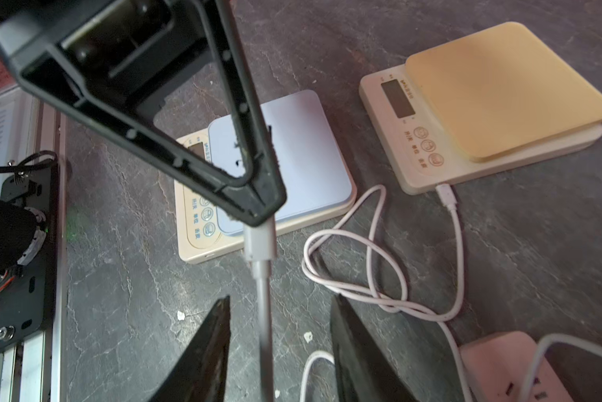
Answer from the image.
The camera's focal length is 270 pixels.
The Euclidean distance from the gripper fingertips to the plug at pixel x=259, y=237 is 3.1 cm.
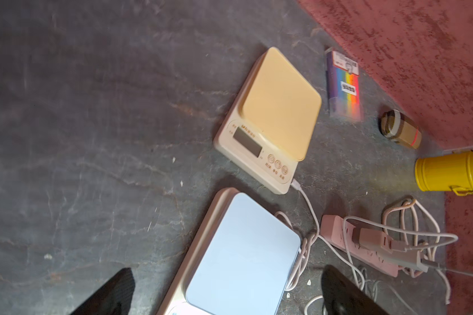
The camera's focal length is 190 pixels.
The Euclidean distance from the gripper fingertips to the pale adapter is 33.1 cm.
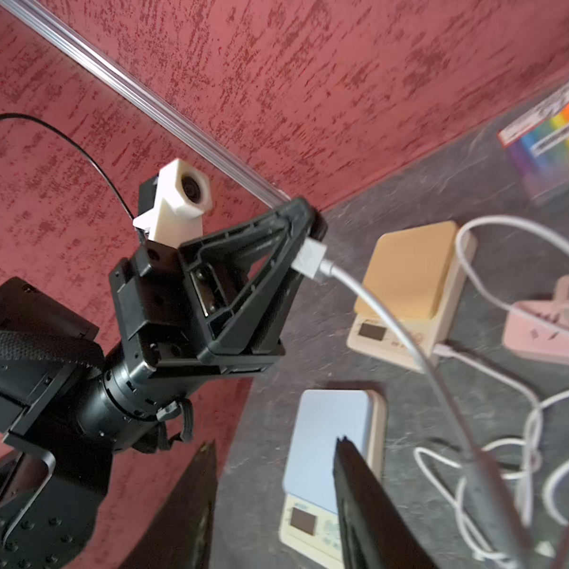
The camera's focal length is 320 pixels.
The Euclidean distance from the gripper fingertips to the tan-topped scale at pixel x=407, y=275 is 36.6 cm.
